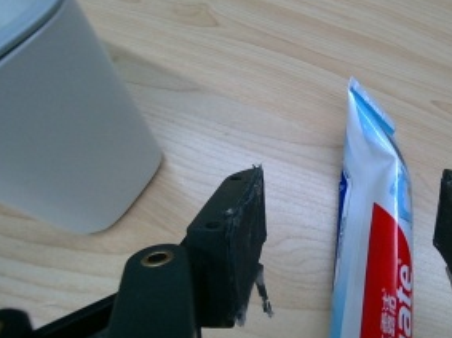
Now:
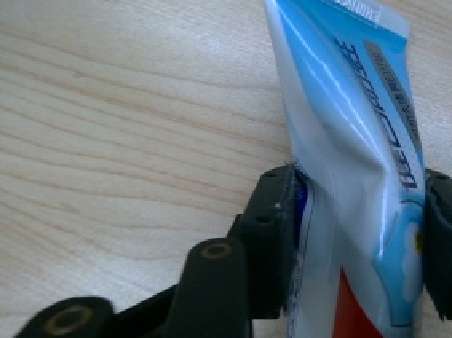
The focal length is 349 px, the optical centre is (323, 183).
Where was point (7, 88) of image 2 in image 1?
[191, 138]
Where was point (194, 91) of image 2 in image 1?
[284, 145]
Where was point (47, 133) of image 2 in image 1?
[207, 159]
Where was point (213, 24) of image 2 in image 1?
[295, 117]
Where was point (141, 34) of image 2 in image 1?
[260, 119]
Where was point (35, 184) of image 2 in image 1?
[198, 183]
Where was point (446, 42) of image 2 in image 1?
[411, 131]
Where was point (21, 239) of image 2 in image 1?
[185, 210]
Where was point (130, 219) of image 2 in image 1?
hidden
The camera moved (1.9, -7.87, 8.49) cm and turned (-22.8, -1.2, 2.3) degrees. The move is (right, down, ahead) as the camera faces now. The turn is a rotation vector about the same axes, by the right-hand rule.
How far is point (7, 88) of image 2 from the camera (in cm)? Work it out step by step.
Same point in image 1: (191, 138)
Lens distortion: small
Without the rotation = (191, 138) rotated by (22.8, 1.2, -2.3) degrees = (176, -12)
Parallax in x = 176 - 7 = 169 px
Pixels from centre = 176 - 323 = -147 px
Depth = (focal length * move right - pixels from centre * move ahead) / parallax = (349 * 1.9 - (-147) * 8.49) / 169 = (663.1 - (-1248.03)) / 169 = 1911.13 / 169 = 11.3 cm
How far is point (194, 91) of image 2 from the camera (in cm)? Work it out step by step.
Same point in image 1: (284, 145)
Lens distortion: small
Without the rotation = (284, 145) rotated by (22.8, 1.2, -2.3) degrees = (282, -8)
Parallax in y = -8 - 91 = -99 px
Pixels from centre = -8 - 183 = -191 px
Depth = (focal length * move down - pixels from centre * move ahead) / parallax = (349 * (-7.87) - (-191) * 8.49) / (-99) = (-2746.63 - (-1621.59)) / (-99) = -1125.04 / (-99) = 11.4 cm
